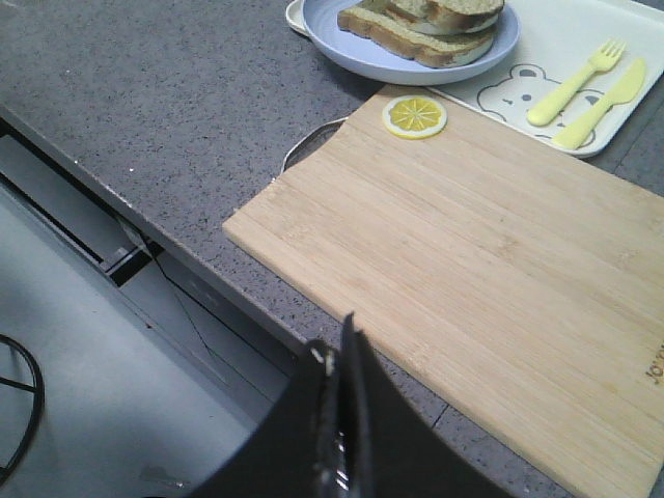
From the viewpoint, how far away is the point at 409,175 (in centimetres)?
43.1

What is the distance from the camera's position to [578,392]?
0.32 m

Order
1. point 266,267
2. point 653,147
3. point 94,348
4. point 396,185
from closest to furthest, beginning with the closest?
1. point 266,267
2. point 396,185
3. point 653,147
4. point 94,348

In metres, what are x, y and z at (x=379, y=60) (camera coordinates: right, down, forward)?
(0.051, -0.179, 0.520)

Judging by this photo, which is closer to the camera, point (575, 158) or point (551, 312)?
point (551, 312)

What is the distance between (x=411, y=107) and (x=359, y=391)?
0.42m

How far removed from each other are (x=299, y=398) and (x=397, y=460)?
2.3 centimetres

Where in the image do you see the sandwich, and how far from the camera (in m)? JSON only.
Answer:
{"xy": [426, 23], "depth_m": 0.499}

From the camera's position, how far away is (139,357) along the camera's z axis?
1.22 metres

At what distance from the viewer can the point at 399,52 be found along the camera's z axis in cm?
51.4

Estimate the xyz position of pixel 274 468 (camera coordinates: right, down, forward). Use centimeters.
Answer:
(-0.7, 3.0, 6.7)

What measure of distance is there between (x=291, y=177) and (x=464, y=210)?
14.5cm

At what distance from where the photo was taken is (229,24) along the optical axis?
1.978ft

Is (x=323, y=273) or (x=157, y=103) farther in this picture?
(x=157, y=103)

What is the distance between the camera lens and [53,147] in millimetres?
501

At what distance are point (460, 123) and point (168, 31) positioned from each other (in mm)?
359

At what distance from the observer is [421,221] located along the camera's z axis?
1.322ft

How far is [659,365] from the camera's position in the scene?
32.6cm
